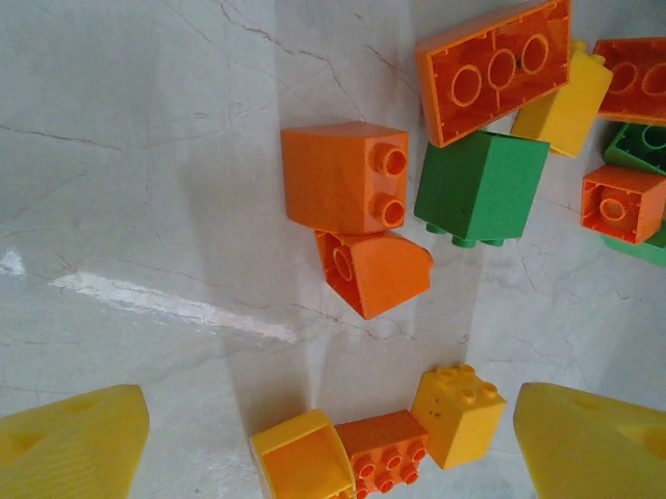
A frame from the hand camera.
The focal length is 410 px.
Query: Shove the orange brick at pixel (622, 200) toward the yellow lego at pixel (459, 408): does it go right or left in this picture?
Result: left
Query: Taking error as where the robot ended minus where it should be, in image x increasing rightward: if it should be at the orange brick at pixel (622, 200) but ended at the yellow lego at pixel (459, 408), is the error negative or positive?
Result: negative
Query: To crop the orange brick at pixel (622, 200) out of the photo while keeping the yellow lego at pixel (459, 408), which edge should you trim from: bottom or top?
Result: top
